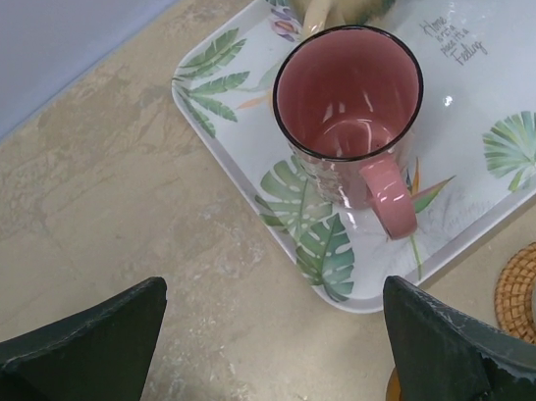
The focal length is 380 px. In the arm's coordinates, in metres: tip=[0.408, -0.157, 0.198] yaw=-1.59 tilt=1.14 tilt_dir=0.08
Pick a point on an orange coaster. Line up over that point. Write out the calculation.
Orange coaster: pixel (519, 275)
Spot straight below the gripper: (327, 312)
Error right in the image ~ 0.150 m
Error up in the image ~ 0.026 m
Image right, in the arm's axes = (cos(yaw), sin(yaw)) = (cos(-1.59), sin(-1.59)) = (-0.019, -1.000)
Image up, in the arm's axes = (-sin(yaw), cos(yaw)) = (1.000, -0.019)
Move = error right * image right + error up * image up = 0.150 * (-0.019, -1.000) + 0.026 * (1.000, -0.019) = (0.023, -0.150) m
New position = tip + move = (0.408, -0.157) + (0.023, -0.150) = (0.431, -0.307) m
Length of the move = sqrt(0.023**2 + (-0.150)**2) = 0.152 m
Lined up before moving (within 0.02 m)? 0.152 >= 0.02, so no
